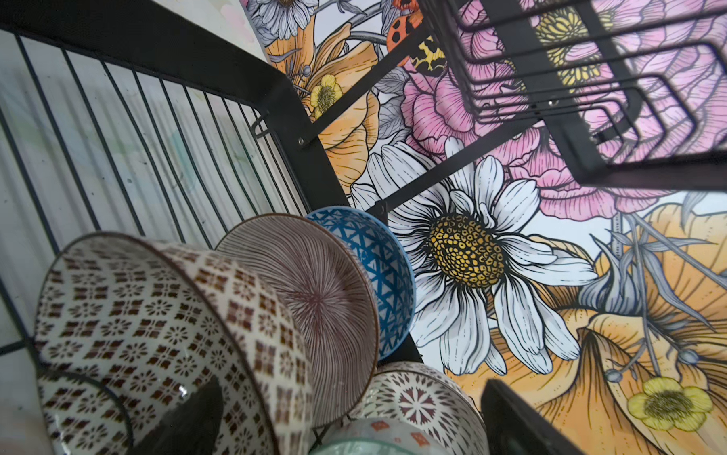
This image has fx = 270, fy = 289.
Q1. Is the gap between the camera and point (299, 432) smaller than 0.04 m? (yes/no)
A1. No.

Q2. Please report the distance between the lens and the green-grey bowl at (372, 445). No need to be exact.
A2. 0.14 m.

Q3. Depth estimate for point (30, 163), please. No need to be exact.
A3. 0.13 m.

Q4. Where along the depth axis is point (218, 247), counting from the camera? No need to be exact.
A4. 0.15 m.

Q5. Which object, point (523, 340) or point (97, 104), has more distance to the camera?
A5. Point (523, 340).

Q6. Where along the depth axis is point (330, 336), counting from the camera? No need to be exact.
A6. 0.18 m.

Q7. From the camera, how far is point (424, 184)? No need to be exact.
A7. 0.23 m.

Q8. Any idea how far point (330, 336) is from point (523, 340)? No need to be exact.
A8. 0.28 m.

